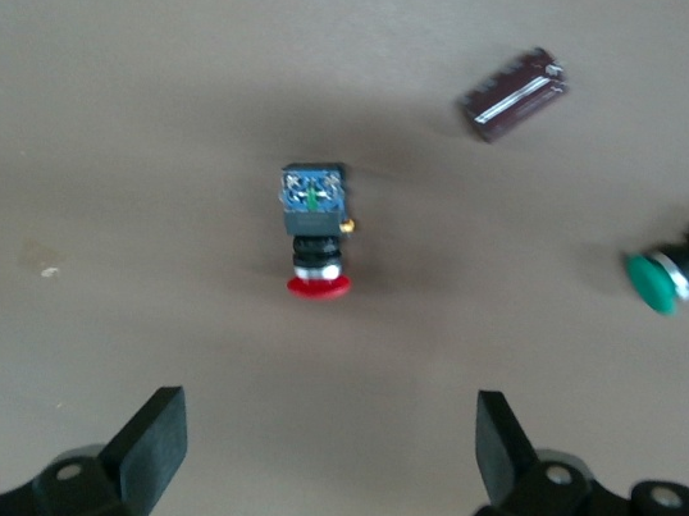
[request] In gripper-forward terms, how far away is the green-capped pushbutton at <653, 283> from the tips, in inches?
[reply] 4.9in
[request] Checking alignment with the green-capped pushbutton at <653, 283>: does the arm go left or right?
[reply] right
